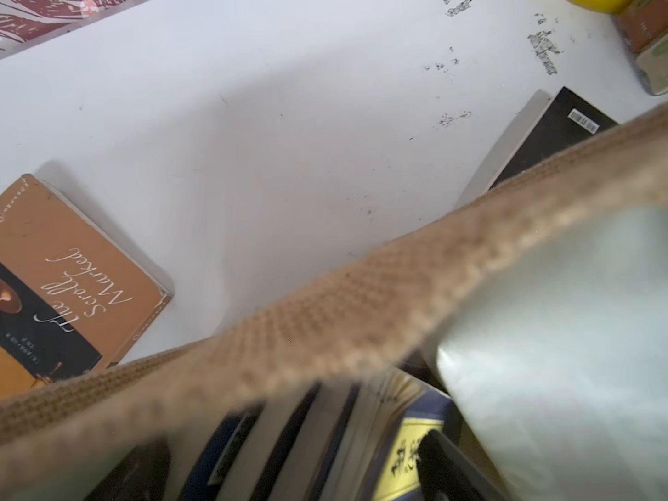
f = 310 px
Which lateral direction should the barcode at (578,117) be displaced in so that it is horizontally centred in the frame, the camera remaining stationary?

left

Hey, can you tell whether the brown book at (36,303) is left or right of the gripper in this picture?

left

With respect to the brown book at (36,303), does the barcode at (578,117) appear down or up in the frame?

up

